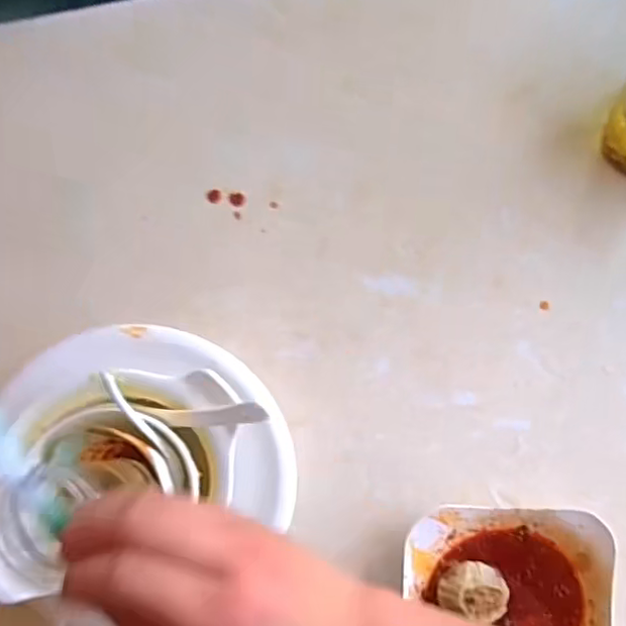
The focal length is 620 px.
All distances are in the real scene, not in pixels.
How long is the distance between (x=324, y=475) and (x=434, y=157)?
0.28 metres

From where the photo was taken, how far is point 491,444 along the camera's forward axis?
1.592 ft

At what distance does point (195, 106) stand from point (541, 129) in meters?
0.28

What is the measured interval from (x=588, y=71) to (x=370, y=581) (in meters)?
0.46

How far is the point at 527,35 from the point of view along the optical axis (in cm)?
53.5

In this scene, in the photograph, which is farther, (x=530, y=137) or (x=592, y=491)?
(x=530, y=137)

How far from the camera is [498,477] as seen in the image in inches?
18.88

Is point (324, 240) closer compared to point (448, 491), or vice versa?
point (448, 491)

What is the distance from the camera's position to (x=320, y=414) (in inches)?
19.81

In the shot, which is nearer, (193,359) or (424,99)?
(193,359)

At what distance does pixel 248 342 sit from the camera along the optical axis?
52.1 centimetres

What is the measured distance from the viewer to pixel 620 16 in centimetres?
52.5

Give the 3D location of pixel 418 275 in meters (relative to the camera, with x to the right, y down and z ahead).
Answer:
(0.090, -0.028, 0.522)

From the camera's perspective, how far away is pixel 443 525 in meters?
0.45

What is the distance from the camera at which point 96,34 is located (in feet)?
1.94

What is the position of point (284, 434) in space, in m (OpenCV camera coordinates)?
(-0.020, 0.093, 0.464)

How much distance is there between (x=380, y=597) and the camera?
27.3cm

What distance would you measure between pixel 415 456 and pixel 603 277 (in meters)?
0.22

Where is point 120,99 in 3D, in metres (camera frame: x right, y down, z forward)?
(-0.148, -0.164, 0.579)

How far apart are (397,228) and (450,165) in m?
0.07

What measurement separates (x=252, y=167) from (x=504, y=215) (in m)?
0.21
